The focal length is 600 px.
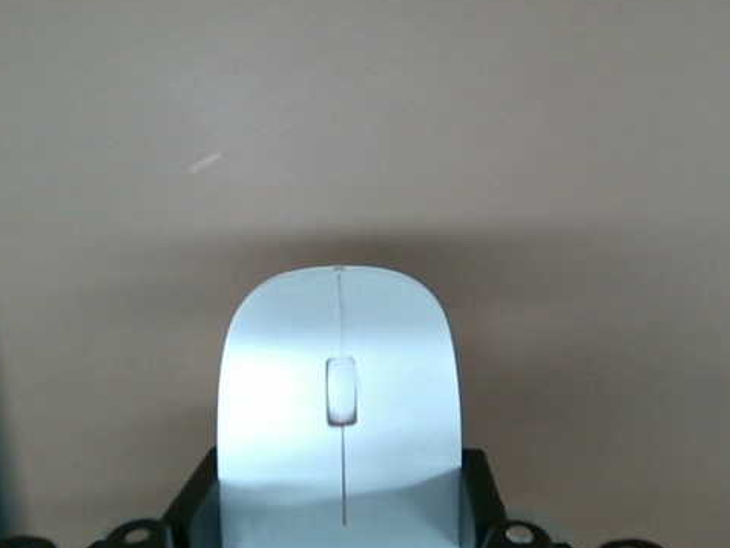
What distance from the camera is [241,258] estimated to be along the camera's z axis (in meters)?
0.223

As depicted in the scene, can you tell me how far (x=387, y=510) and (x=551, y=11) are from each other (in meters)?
0.181

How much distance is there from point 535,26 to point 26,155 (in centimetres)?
19.1

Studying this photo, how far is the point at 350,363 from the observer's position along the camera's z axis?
0.142 meters

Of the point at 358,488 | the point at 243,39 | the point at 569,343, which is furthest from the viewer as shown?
the point at 569,343

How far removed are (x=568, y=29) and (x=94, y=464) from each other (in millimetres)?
243

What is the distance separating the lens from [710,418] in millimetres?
242

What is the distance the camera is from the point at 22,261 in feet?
0.719

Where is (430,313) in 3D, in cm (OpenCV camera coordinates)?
(1.6, 1.0, 14.6)

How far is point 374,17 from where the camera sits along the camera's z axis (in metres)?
0.212

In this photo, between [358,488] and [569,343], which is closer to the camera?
[358,488]

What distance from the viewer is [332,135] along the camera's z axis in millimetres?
217

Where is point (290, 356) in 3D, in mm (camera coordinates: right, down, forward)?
(-17, 19, 141)

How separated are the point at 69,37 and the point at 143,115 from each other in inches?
1.43

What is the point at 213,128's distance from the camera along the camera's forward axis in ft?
0.706

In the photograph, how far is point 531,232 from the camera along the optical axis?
0.227 meters

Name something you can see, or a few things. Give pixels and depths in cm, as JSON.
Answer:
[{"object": "white mouse", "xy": [342, 433], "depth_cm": 14.0}]
